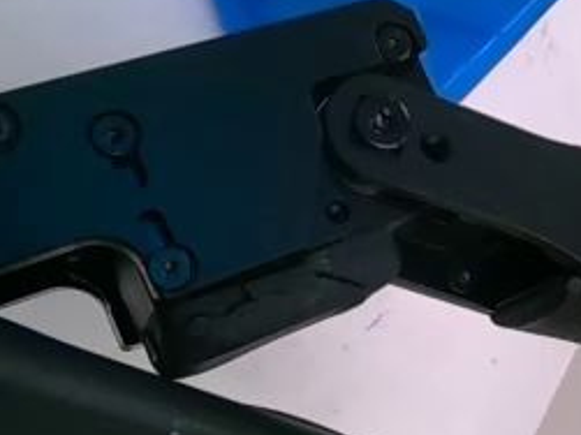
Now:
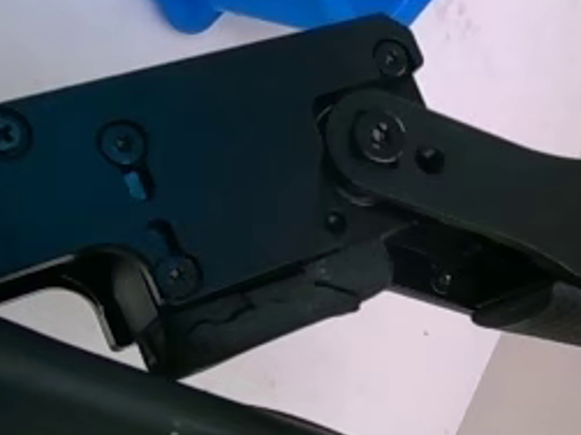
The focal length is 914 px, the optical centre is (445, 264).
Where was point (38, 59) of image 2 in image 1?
hidden
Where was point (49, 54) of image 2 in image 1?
hidden
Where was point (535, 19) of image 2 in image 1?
out of view
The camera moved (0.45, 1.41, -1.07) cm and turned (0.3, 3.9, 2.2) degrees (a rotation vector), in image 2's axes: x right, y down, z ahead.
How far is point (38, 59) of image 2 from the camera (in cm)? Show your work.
Match in image 1: hidden, so can't triangulate
Depth by eye: about 23.6 cm
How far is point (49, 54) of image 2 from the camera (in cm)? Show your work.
Match in image 1: hidden, so can't triangulate
Depth by eye: about 23.8 cm
